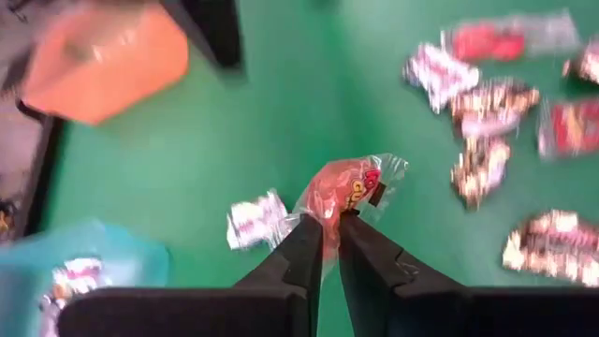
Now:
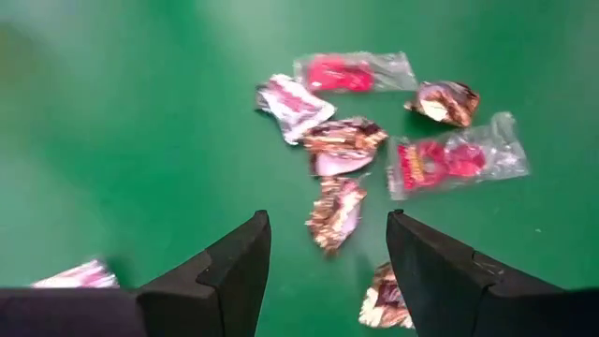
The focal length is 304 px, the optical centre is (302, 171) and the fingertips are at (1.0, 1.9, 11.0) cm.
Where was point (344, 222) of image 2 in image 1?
[489, 178]
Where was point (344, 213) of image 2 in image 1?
[489, 170]
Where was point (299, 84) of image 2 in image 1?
[446, 53]
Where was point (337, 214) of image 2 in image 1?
[481, 171]
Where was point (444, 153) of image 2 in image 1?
out of view
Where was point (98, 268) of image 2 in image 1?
[275, 199]
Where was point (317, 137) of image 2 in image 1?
[462, 102]
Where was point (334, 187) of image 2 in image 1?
[480, 146]
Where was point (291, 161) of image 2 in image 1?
[436, 124]
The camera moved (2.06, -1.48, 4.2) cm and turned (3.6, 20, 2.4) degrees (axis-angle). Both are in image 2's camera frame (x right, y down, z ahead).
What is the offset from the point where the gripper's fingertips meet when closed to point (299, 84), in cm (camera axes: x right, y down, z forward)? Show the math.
Match in image 1: (446, 53)
Lens distortion: small
Without the rotation = (446, 53) rotated by (-3.6, -20, -2.4) degrees = (325, 81)
Parallax in x = 325 − 299 = 26 px
Pixels from centre = 325 − 302 = 23 px
Depth = (focal length × move right − pixels from centre × move ahead) / parallax = (304 × 2.06 − 23 × 4.2) / 26 = (626.24 − 96.6) / 26 = 529.64 / 26 = 20.4 cm
Right of the camera = (x − centre x) × depth / focal length = (299 − 302) × 20.4 / 304 = -0.2 cm
Down from the camera = (y − centre y) × depth / focal length = (84 − 171) × 20.4 / 304 = -5.8 cm
From the fingertips = (right, down, depth) − fingertips = (-0.2, -5.8, 20.4) − (1.0, 1.9, 11.0) = (-1.2, -7.7, 9.4) cm
Between the fingers? no
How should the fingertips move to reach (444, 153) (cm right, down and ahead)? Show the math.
Match in image 1: out of view, so can't triangulate
Estimated depth ≈ 16.8 cm
Right of the camera = (x − centre x) × depth / focal length = (444 − 302) × 16.8 / 304 = 7.8 cm
Down from the camera = (y − centre y) × depth / focal length = (153 − 171) × 16.8 / 304 = -1.0 cm
From the fingertips = (right, down, depth) − fingertips = (7.8, -1.0, 16.8) − (1.0, 1.9, 11.0) = (6.8, -2.9, 5.8) cm
Between the fingers? no
